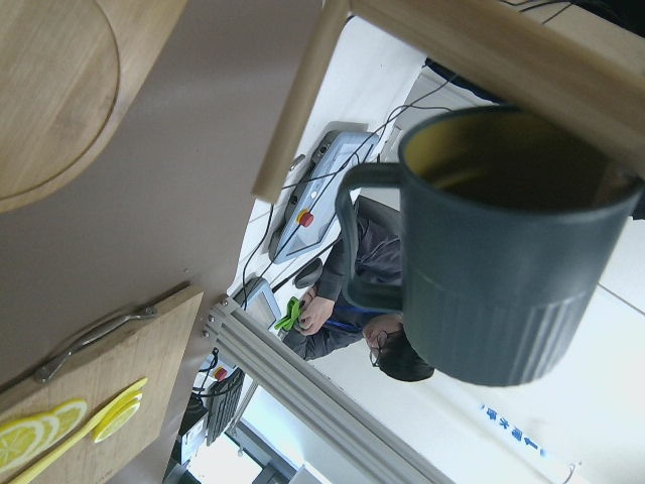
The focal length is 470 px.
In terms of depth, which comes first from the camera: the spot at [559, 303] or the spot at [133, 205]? The spot at [559, 303] and the spot at [133, 205] differ in depth, and the closer of them is the spot at [559, 303].
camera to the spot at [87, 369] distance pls Looking through the camera, the spot at [87, 369] is about 40.5 centimetres away.
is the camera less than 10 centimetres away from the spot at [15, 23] no
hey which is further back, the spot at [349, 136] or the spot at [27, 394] Between the spot at [349, 136] and the spot at [27, 394], the more distant from the lens is the spot at [349, 136].
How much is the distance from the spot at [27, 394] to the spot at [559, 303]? distance from the spot at [27, 394] to the spot at [559, 303] is roughly 37.9 centimetres
